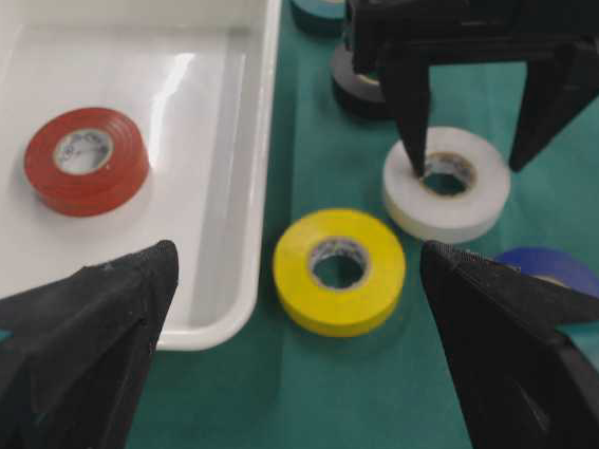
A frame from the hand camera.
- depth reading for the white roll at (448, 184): 43.1 cm.
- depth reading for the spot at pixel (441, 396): 35.9 cm.
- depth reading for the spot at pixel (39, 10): 50.8 cm.
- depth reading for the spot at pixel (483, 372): 13.2 cm.
